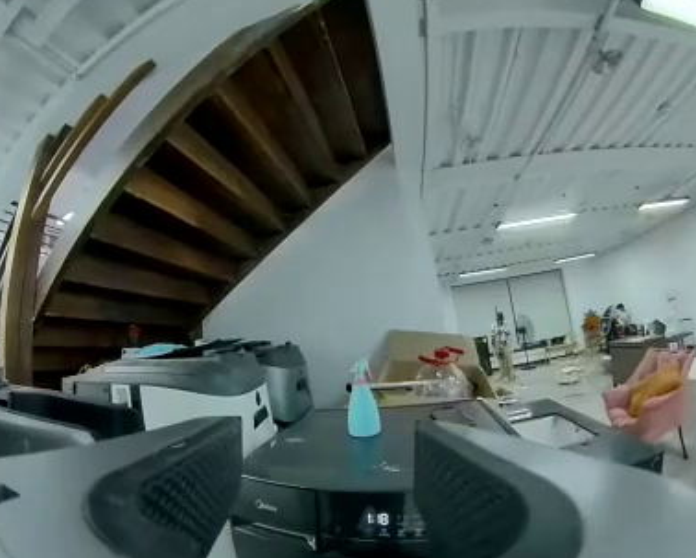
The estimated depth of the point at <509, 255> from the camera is 5299 millimetres.
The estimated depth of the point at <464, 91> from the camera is 1832 millimetres.
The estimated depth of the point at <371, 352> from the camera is 2032 millimetres.
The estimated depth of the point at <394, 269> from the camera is 2162 millimetres.
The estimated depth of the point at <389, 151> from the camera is 2283 millimetres.
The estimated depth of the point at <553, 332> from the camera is 5062 millimetres.
